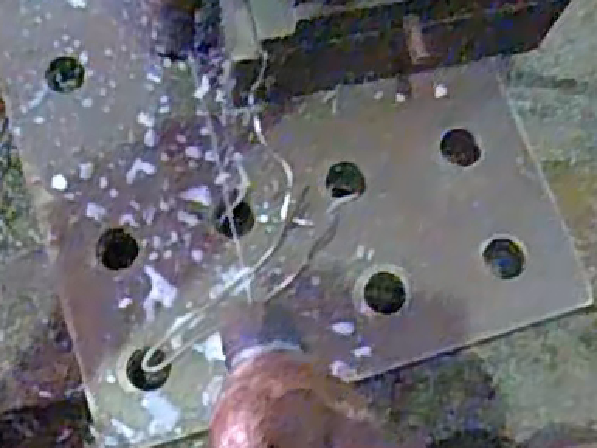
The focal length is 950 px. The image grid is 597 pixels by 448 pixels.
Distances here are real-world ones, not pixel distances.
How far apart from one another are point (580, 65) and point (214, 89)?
302 millimetres

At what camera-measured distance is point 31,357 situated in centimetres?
59.3

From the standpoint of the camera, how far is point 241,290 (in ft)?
1.85

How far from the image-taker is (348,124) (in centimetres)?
59.9

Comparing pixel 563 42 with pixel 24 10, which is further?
pixel 563 42

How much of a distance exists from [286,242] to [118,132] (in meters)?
0.13

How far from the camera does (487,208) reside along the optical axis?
599mm

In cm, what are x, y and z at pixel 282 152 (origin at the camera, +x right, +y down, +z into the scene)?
(-1.0, -4.4, 59.0)

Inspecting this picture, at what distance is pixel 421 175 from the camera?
23.61 inches

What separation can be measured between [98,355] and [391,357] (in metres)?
0.17

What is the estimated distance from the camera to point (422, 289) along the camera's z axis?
58.1cm

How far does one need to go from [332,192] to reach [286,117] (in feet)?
0.18

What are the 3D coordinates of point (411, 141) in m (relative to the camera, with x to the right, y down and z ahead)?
(0.070, -0.051, 0.604)

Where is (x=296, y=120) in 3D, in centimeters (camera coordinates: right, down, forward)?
(-0.1, -6.5, 59.4)

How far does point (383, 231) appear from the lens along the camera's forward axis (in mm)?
588

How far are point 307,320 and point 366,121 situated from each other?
13.2cm

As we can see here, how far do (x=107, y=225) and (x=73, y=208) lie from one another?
0.077 feet

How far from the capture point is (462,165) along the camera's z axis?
0.60 metres

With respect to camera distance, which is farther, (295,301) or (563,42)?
(563,42)

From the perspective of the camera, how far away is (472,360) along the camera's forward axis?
66.3 cm

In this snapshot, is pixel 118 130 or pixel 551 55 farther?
pixel 551 55
